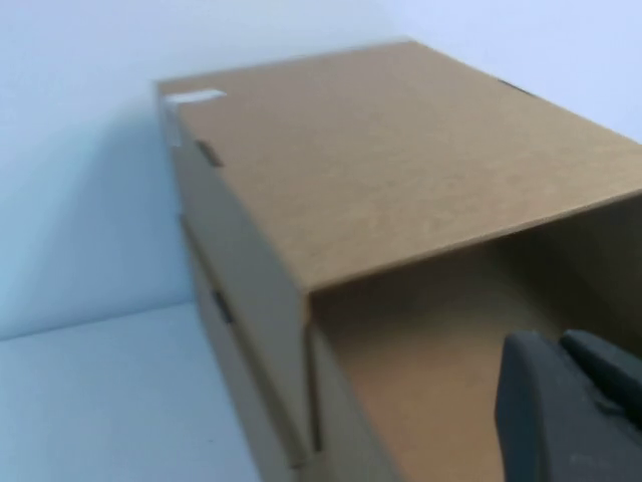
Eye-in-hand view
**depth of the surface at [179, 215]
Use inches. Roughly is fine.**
26

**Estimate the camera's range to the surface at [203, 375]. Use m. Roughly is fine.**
0.65

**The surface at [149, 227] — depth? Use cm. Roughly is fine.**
68

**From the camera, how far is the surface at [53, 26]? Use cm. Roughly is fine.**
53

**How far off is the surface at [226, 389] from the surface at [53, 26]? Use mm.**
377

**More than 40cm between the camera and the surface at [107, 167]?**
yep

